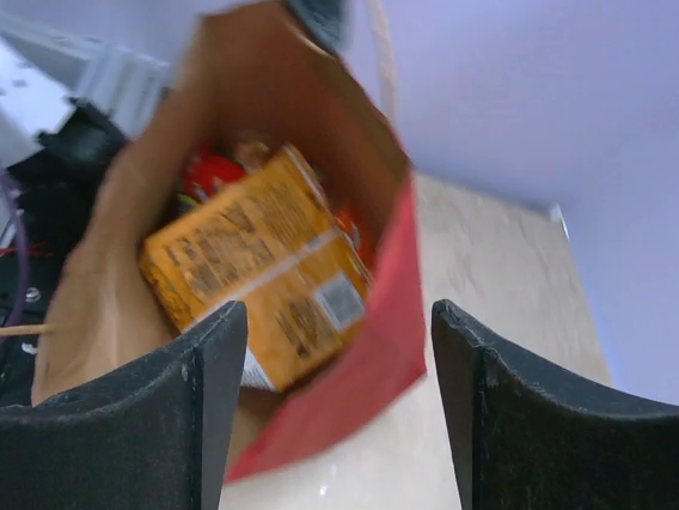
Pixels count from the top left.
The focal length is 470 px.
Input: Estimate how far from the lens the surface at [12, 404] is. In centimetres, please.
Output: Relative to the camera, the surface at [12, 404] sits at a depth of 38.1 centimetres.
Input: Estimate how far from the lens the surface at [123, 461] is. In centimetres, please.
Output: Relative to the camera, the surface at [123, 461] sits at a depth of 6.6 centimetres.
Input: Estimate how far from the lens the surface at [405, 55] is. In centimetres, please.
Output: Relative to the camera, the surface at [405, 55] sits at a depth of 63.6 centimetres.
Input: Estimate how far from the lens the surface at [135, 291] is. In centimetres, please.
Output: Relative to the camera, the surface at [135, 291] sits at a depth of 38.8 centimetres.
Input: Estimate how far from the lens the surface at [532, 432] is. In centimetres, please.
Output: Relative to the camera, the surface at [532, 432] sits at a depth of 7.0 centimetres.
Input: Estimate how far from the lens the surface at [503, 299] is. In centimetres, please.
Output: Relative to the camera, the surface at [503, 299] sits at a depth of 70.0 centimetres.
